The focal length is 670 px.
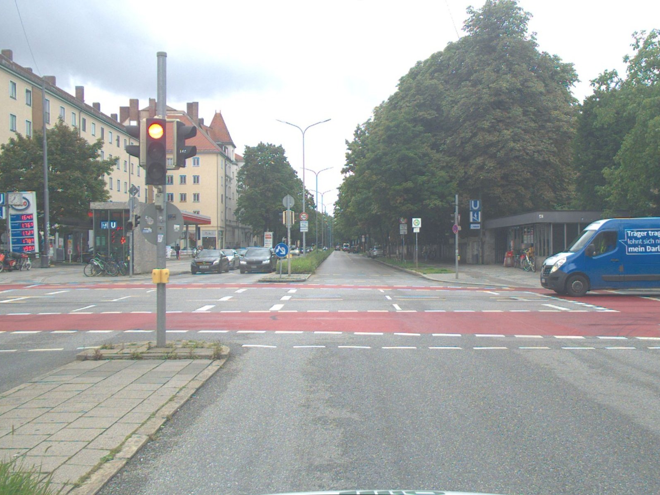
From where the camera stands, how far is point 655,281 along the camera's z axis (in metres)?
20.6

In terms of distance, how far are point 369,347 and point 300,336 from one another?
1.55 meters

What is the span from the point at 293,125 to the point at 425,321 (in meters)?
38.2

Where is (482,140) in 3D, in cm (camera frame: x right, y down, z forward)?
(1051, -704, 4533)

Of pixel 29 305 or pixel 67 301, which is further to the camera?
pixel 67 301

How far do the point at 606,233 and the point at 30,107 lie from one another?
5879cm

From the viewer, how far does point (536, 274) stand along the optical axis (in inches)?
1277

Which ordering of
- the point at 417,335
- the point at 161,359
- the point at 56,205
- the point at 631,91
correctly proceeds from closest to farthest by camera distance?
the point at 161,359
the point at 417,335
the point at 631,91
the point at 56,205

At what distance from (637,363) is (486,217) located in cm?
4048

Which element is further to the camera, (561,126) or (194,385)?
(561,126)

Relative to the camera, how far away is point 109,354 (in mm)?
8959

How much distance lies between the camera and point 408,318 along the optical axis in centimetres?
1424

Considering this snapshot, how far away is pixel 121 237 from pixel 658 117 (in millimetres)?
27035

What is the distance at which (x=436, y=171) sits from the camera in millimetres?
46868

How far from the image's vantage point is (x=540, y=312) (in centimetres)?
1520

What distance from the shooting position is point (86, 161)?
2029 inches

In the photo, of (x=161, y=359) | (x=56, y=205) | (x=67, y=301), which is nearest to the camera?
(x=161, y=359)

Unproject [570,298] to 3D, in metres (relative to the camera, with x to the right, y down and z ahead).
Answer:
(7.23, 1.45, 19.78)

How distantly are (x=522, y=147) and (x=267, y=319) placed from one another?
34173 millimetres

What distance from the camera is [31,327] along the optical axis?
13.6 meters

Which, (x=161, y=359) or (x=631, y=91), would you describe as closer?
(x=161, y=359)

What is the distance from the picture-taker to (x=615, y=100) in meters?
30.8

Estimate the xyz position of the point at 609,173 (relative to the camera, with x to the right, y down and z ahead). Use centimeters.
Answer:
(1347, -340, 3150)
